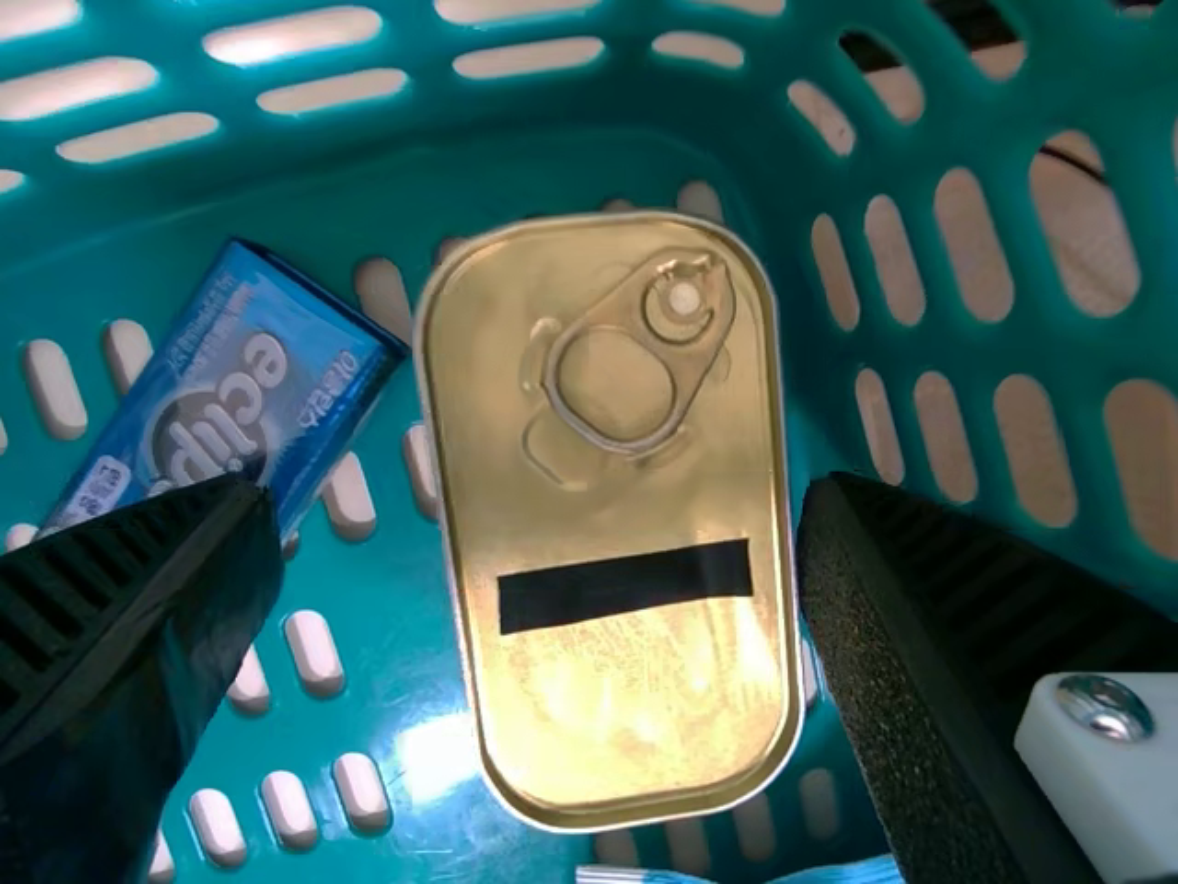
How far does the blue packet lie from the point of view of this shot, in centimeters? Tell me briefly.
Answer:
The depth is 13.5 centimetres.
How far does the gold tin lie from the point of view of this shot, in centimeters? Tell me briefly.
Answer:
The depth is 12.1 centimetres.
The gold tin: how wide, in centimeters? Tell me briefly.
Answer:
It measures about 5.7 centimetres.
